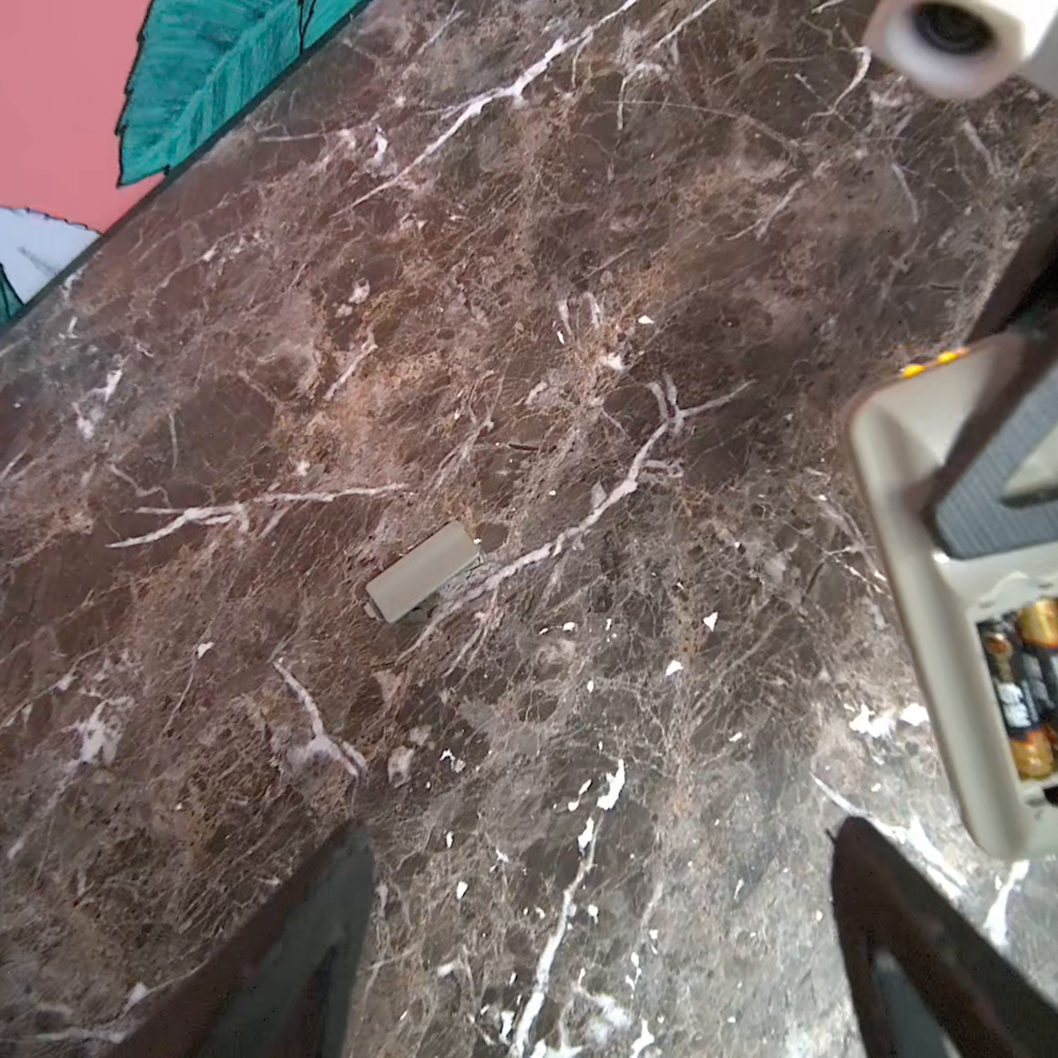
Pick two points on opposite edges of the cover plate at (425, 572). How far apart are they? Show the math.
Actual span ≈ 5.9 cm
Edge pixels: (373, 609), (472, 537)
Apparent span = √((472 − 373)² + (609 − 537)²) = 122 px
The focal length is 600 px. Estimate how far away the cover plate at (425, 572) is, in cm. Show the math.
Distance from the camera = focal length × actual span ÷ apparent span = 600 × 5.9 ÷ 122 = 29.0 cm
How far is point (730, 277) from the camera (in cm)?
34.7
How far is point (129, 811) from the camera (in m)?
0.290
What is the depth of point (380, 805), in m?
0.281
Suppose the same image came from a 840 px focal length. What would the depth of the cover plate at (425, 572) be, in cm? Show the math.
Distance from the camera = focal length × actual span ÷ apparent span = 840 × 5.9 ÷ 122 = 40.6 cm
